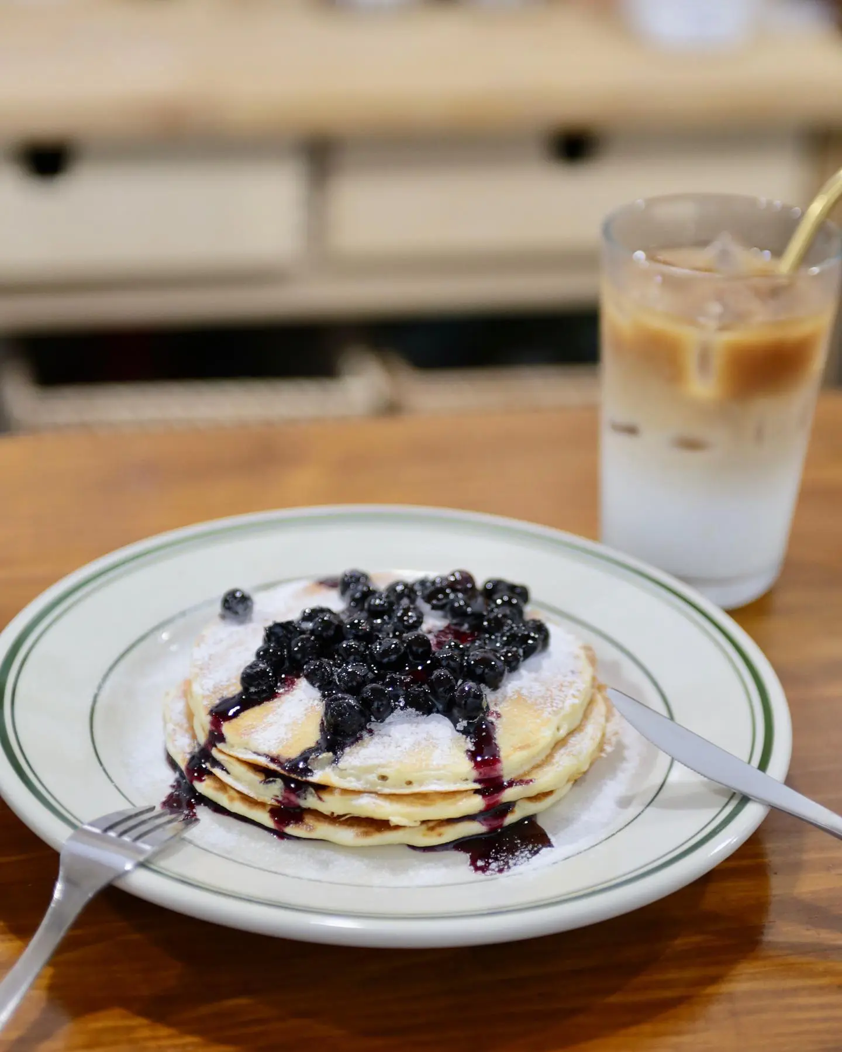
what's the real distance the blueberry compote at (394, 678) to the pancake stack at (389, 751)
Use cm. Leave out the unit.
3.1
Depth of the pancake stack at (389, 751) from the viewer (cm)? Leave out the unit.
56.7
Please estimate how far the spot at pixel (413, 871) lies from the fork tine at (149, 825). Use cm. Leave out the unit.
8.0
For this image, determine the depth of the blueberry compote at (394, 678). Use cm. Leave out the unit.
59.0
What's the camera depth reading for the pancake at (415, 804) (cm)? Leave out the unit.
55.9
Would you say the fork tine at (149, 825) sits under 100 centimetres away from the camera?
Yes.
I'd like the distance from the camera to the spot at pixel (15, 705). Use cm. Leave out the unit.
59.6
